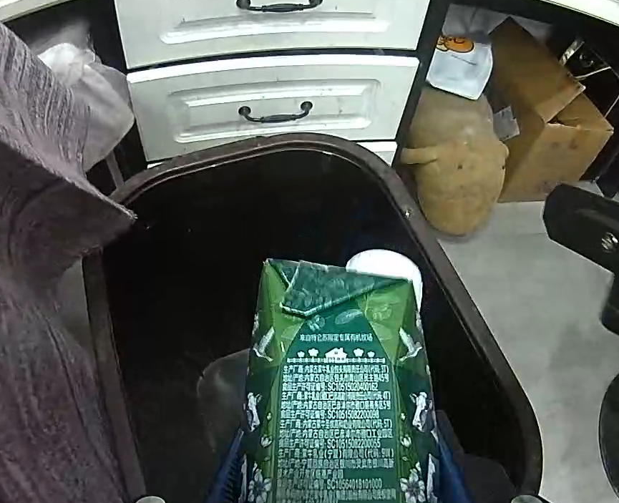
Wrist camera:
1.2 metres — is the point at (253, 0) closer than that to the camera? Yes.
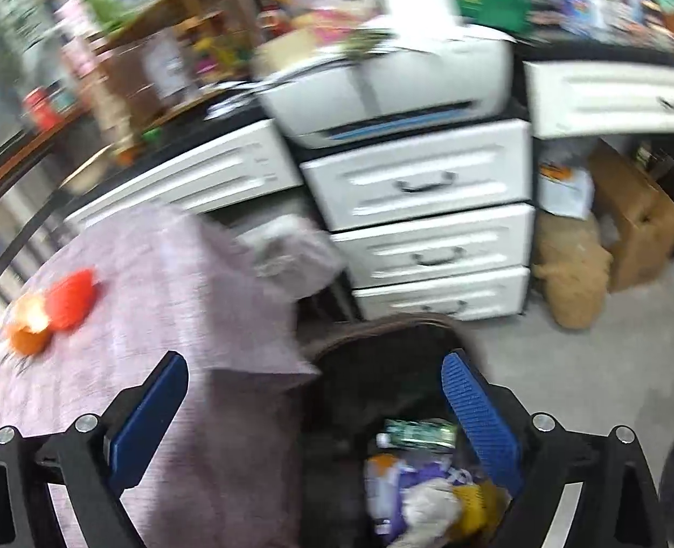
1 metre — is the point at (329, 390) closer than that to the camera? Yes.
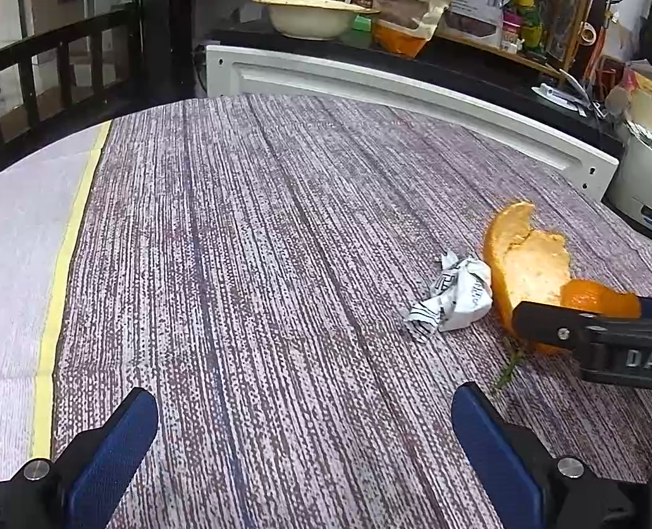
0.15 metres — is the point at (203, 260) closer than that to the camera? No.
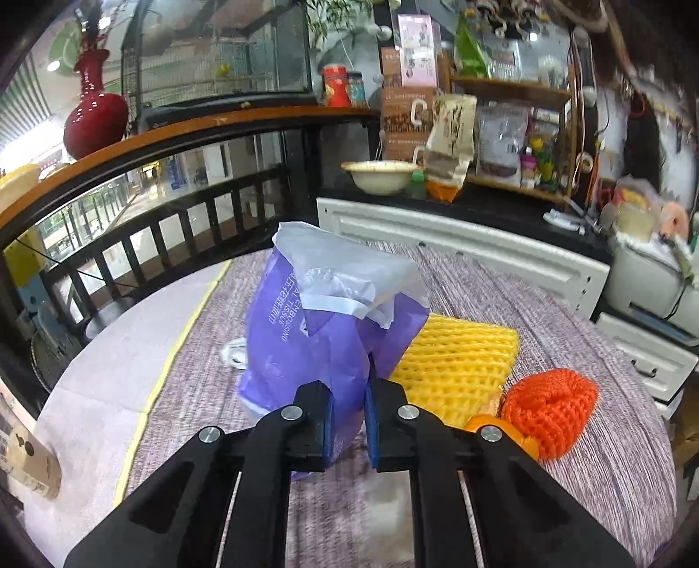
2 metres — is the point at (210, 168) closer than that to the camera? Yes.
